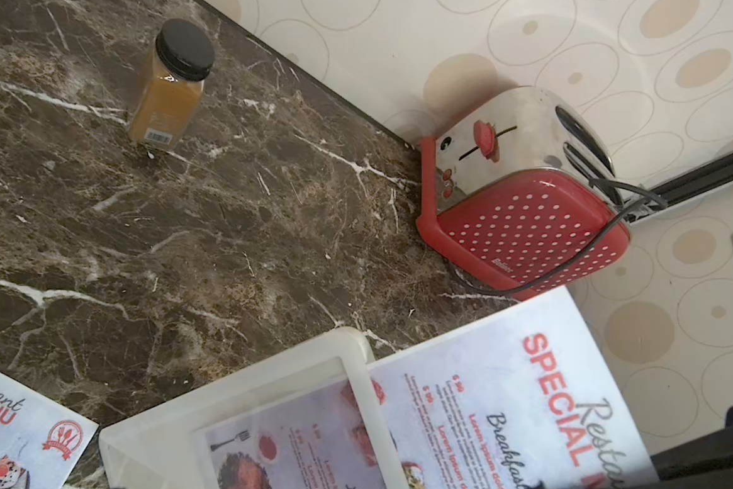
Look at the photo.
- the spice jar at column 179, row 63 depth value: 31.6 centimetres.
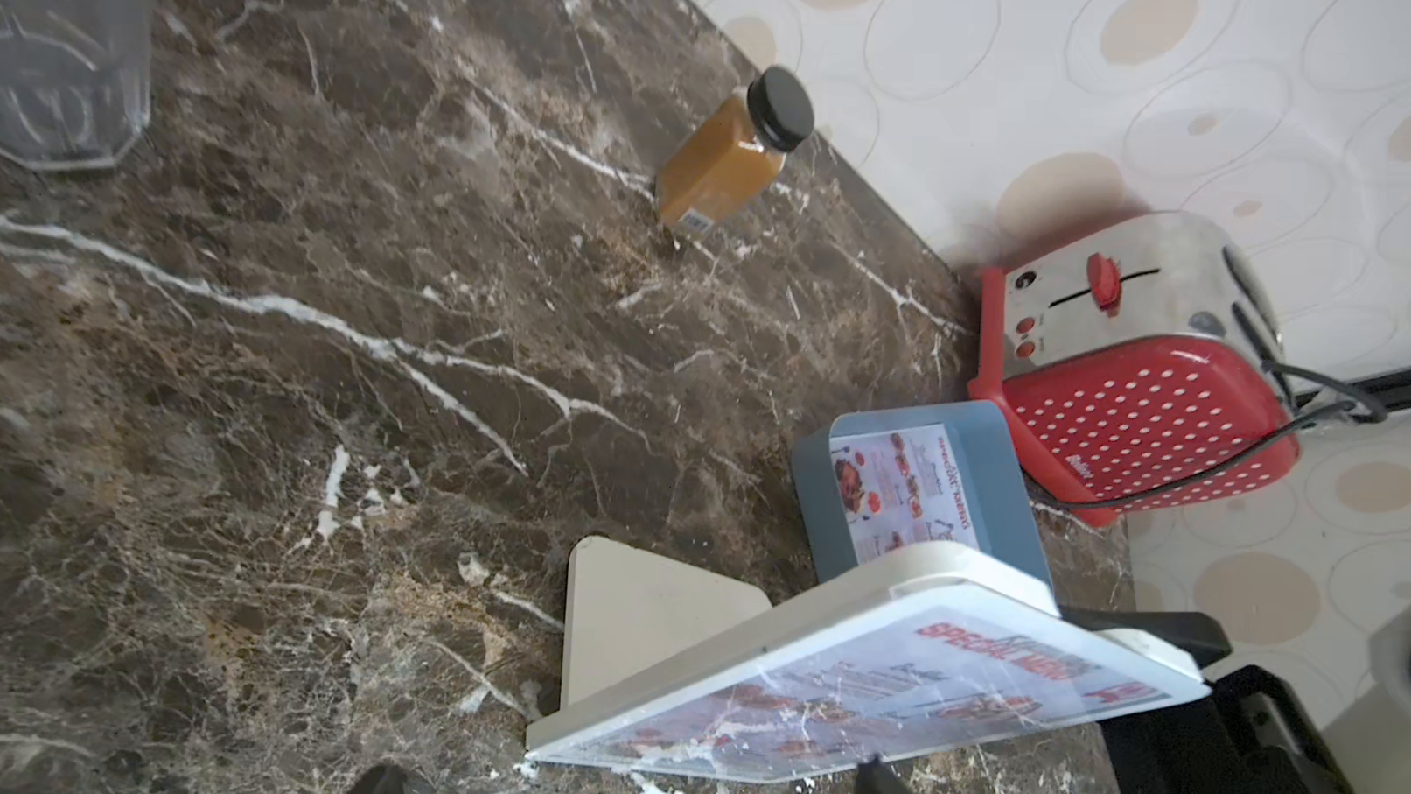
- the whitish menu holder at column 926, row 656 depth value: 17.4 centimetres.
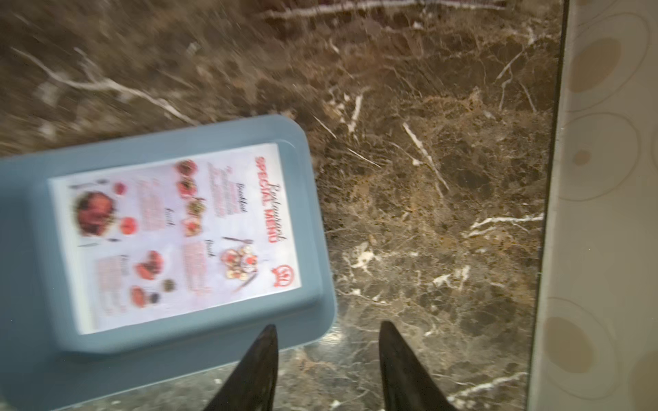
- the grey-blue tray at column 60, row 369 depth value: 21.1 centimetres.
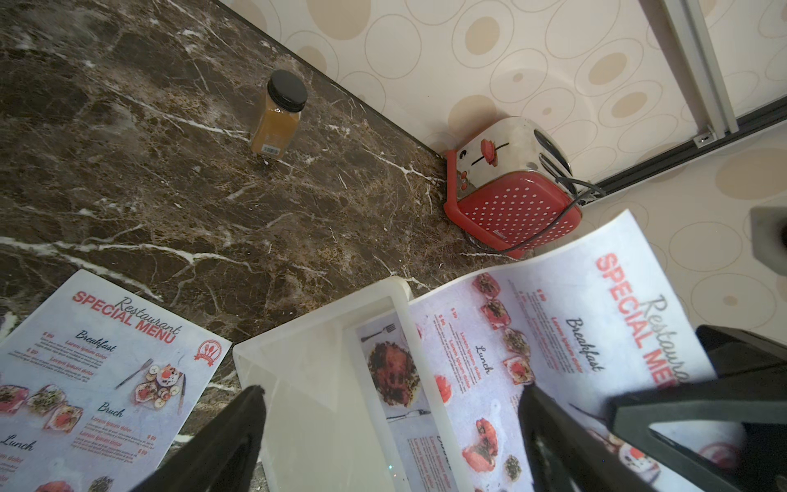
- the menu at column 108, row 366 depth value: 23.1 centimetres.
